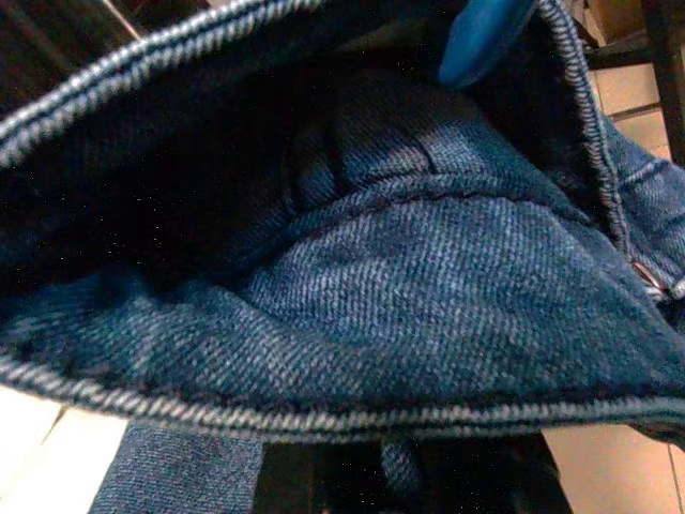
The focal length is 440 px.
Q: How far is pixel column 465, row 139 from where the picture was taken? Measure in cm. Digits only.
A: 6.8
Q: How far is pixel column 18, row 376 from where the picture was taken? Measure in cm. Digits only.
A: 5.1
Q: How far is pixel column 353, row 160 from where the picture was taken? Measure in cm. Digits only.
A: 6.9
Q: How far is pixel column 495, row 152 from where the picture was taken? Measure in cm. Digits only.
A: 6.8
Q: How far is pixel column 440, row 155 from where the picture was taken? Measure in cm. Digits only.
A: 6.7
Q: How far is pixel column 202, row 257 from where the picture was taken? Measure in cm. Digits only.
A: 7.5
